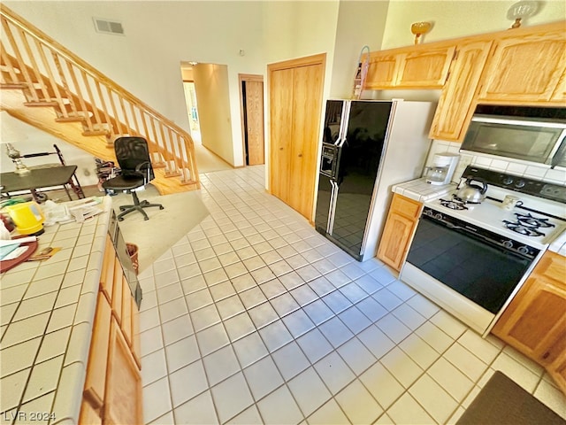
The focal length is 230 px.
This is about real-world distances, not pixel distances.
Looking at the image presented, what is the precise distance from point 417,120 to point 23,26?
4.47 metres

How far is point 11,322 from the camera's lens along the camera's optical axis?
31.4 inches

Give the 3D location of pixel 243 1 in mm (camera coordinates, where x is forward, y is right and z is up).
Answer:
(4180, -719, 3855)

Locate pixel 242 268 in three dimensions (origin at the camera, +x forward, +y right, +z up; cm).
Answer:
(238, -42, -59)

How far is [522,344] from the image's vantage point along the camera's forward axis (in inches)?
62.1

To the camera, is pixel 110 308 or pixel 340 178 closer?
pixel 110 308

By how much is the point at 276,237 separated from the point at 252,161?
3.45 m

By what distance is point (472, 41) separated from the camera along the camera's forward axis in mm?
1602

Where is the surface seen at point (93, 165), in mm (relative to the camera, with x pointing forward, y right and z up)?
(4227, -3506, 874)

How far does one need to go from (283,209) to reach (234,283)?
5.54 feet

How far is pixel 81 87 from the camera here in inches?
145

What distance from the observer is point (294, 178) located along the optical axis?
3.39 meters

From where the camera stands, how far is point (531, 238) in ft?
4.59

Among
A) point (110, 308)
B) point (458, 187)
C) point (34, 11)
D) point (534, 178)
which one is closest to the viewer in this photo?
point (110, 308)

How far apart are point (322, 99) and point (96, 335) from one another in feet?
8.62

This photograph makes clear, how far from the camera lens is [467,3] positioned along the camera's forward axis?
1.81 metres

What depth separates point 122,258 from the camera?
5.48 feet

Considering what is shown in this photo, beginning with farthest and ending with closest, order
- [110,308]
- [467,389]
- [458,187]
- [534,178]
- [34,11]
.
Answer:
1. [34,11]
2. [458,187]
3. [534,178]
4. [467,389]
5. [110,308]

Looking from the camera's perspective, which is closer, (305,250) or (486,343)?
(486,343)

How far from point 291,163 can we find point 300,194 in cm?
47

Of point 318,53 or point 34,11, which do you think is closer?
point 318,53

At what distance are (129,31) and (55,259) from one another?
432 centimetres

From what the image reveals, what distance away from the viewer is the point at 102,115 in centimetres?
370
